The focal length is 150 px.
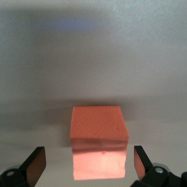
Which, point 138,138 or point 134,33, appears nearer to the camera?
point 134,33

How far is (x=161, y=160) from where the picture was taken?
9.55 inches

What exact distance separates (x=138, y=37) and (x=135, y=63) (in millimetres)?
28

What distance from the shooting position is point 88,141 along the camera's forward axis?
14.5 cm

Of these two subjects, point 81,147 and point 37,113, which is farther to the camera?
point 37,113

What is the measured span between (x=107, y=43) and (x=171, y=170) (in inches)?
9.53

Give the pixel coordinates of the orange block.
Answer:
(98, 142)

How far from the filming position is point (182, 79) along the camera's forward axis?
0.18 metres

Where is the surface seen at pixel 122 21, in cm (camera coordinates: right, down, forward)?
(3.0, -7.4, 15.4)

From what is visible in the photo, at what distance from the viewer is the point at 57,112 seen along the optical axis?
20.0 centimetres

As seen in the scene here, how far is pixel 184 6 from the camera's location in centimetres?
14.8

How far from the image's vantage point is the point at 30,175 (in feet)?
0.39

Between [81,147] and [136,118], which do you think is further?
[136,118]

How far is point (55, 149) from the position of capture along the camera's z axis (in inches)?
8.98

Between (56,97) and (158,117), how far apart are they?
0.461ft

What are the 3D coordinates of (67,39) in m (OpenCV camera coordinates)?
(-0.028, -0.058, 0.161)

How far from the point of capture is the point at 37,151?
0.14 m

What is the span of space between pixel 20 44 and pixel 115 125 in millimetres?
134
